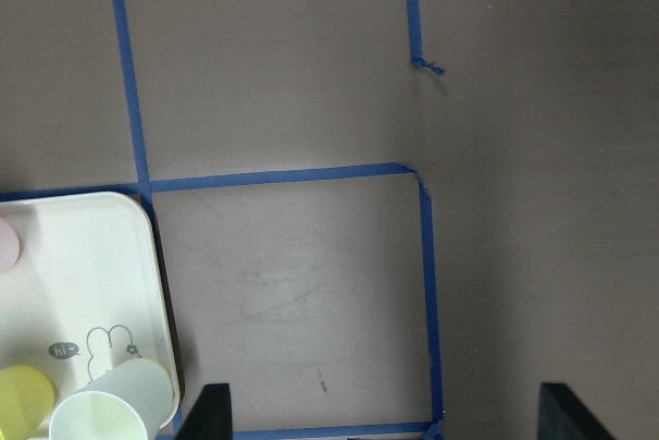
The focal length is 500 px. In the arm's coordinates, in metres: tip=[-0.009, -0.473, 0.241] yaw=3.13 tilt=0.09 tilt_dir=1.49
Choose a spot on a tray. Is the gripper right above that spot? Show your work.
Tray: pixel (83, 310)
Spot straight below the gripper: (368, 223)
Gap right in the picture ≈ -0.236 m
Gap up in the picture ≈ -0.072 m
Picture right, in the arm's axes = (cos(yaw), sin(yaw)) = (cos(3.13), sin(3.13)) = (-1.000, 0.012)
Picture up, in the arm's axes = (-sin(yaw), cos(yaw)) = (-0.012, -1.000)
Move = gap right × picture right + gap up × picture up = -0.236 × (-1.000, 0.012) + (-0.072) × (-0.012, -1.000) = (0.237, 0.069) m
New position = tip + move = (-0.009, -0.473) + (0.237, 0.069) = (0.228, -0.404) m
Length of the move = √(0.237² + 0.069²) = 0.247 m
Lined up (within 0.02 m)? 0.247 ≥ 0.02, so no
